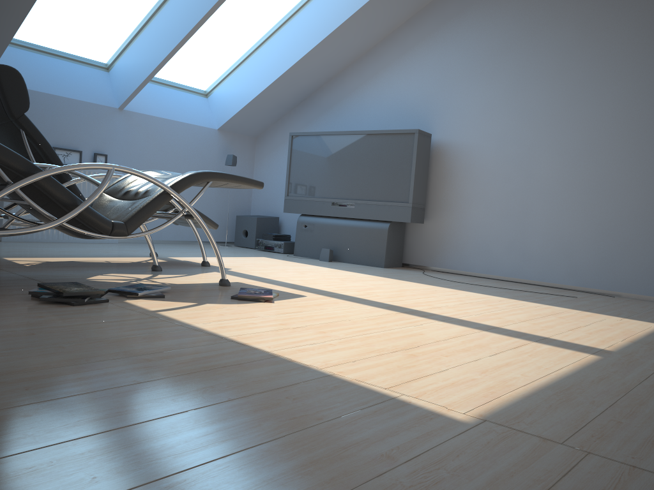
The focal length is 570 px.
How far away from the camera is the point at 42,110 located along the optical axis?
569 cm

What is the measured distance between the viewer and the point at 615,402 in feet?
5.57

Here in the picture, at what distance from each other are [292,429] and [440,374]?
0.73 meters

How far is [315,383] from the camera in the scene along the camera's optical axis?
1.65 meters

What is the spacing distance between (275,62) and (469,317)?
15.1 ft

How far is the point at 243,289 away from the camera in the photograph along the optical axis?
10.8 ft

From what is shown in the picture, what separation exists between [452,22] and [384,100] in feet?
3.61

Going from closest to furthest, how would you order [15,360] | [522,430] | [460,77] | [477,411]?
[522,430]
[477,411]
[15,360]
[460,77]

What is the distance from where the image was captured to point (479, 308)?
348cm

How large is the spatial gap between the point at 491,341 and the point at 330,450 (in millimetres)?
1472

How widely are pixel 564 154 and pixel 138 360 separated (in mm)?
4575

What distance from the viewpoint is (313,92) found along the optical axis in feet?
23.6

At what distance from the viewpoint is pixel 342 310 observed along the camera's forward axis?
2995 millimetres

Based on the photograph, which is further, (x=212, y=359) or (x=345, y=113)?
(x=345, y=113)

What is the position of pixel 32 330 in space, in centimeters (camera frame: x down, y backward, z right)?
(30, -202, -105)

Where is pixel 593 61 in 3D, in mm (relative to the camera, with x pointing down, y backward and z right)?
(-1636, -5045, 2370)

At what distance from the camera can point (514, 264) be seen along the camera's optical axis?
5.48 m

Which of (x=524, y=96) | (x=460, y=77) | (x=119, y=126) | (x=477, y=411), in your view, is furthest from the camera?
(x=119, y=126)

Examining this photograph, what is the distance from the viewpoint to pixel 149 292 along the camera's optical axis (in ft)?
9.62

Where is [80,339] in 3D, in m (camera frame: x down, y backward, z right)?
(0.32, -1.94, -0.84)

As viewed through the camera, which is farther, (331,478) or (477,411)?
(477,411)

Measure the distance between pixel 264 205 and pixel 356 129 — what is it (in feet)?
5.87

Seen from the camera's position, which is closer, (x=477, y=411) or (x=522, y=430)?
(x=522, y=430)
